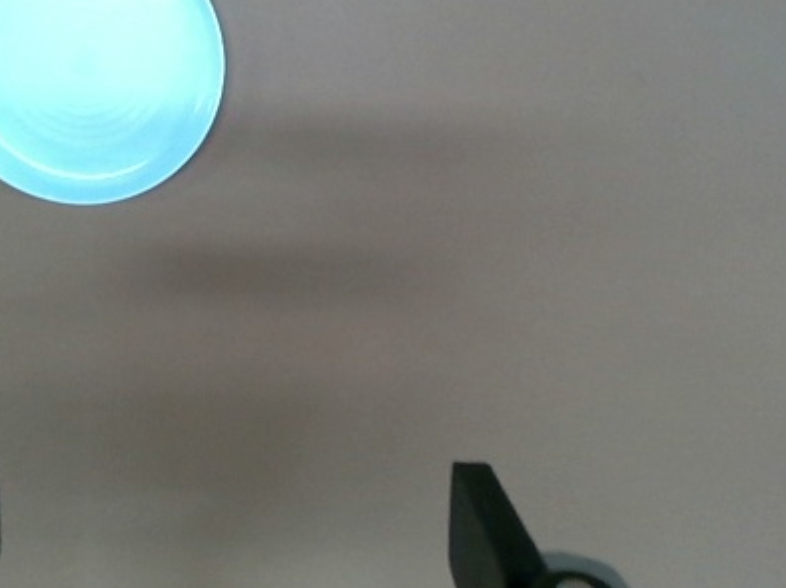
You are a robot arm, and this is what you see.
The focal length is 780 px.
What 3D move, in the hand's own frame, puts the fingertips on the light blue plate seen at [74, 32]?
Left by 12.1 cm / up by 12.9 cm / forward by 35.5 cm.
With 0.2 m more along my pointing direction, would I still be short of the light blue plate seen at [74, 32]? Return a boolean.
True
